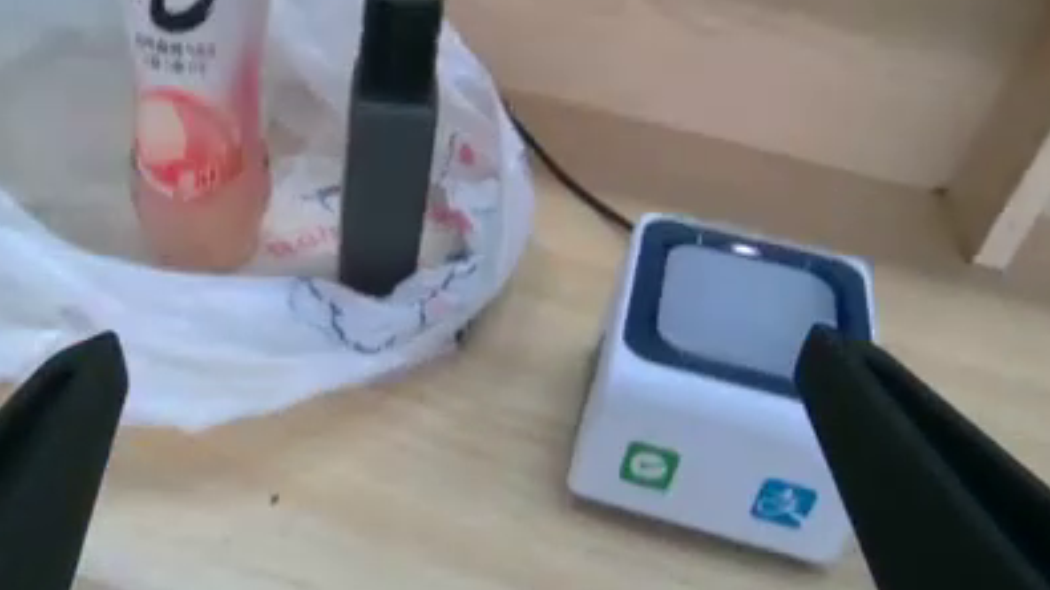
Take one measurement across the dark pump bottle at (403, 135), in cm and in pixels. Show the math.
Real size ≈ 3.4 cm
Edges: (346, 130), (434, 139)
Apparent size = √((434 − 346)² + (139 − 130)²) = 88 px
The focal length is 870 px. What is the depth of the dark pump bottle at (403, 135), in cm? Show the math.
Depth = focal length × real size ÷ apparent size = 870 × 3.4 ÷ 88 = 33.6 cm
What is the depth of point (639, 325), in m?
0.305
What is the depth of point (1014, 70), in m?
0.519
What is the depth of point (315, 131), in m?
0.499
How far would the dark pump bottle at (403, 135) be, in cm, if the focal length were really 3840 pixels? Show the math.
Depth = focal length × real size ÷ apparent size = 3840 × 3.4 ÷ 88 = 148.4 cm
